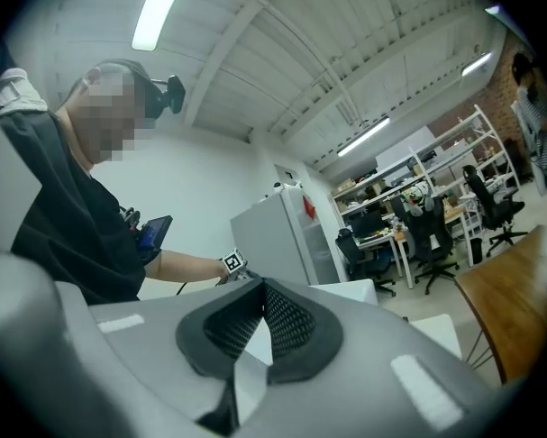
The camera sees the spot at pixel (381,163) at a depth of 3.27 m.
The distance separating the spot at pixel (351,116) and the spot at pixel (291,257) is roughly 2.75 m.
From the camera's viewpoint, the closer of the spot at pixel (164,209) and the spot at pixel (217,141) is the spot at pixel (164,209).
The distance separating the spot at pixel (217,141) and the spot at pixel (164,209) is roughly 1.08 m.
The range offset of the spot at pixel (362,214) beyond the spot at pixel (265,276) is 2.18 m.
